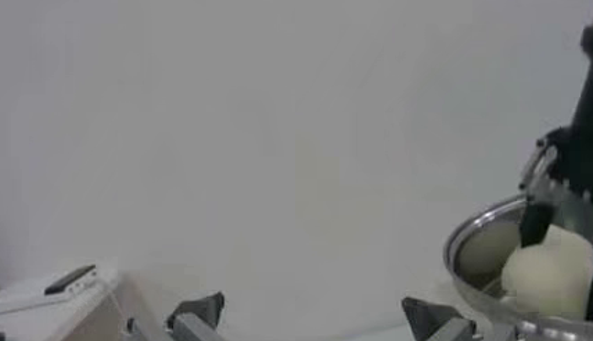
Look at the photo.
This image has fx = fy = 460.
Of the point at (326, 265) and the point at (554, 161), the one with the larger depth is the point at (326, 265).
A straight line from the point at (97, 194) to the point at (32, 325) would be 21cm long.
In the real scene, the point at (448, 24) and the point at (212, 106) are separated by 35cm, point to point.
